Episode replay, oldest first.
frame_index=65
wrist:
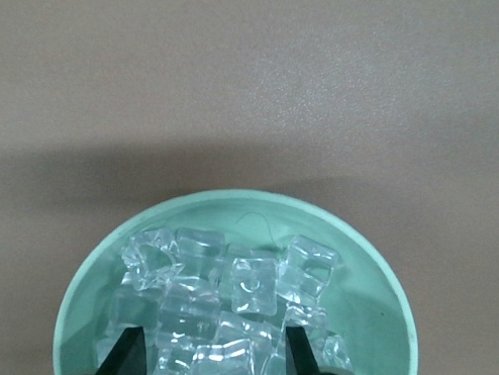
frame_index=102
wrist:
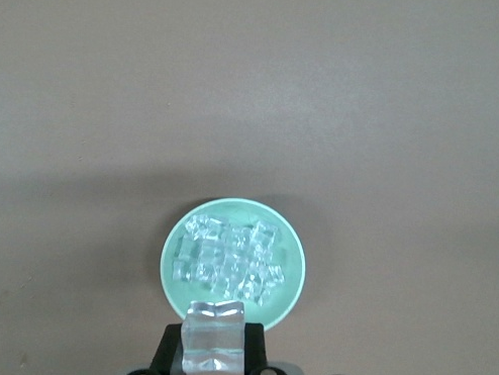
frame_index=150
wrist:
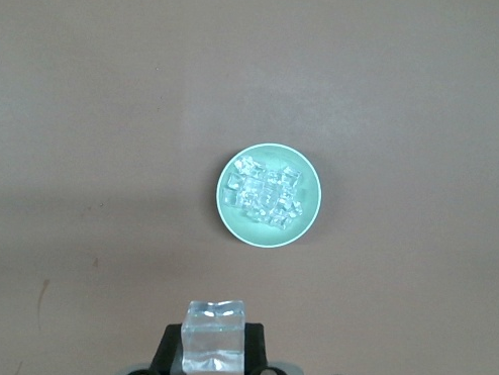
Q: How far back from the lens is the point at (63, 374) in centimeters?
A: about 56.4 cm
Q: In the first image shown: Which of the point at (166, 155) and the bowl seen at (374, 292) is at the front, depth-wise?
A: the bowl seen at (374, 292)
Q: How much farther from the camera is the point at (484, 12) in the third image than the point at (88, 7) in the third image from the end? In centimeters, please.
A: 37.6 cm
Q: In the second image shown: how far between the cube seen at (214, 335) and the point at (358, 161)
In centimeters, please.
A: about 30.3 cm
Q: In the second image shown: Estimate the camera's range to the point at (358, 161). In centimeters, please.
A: about 40.8 cm
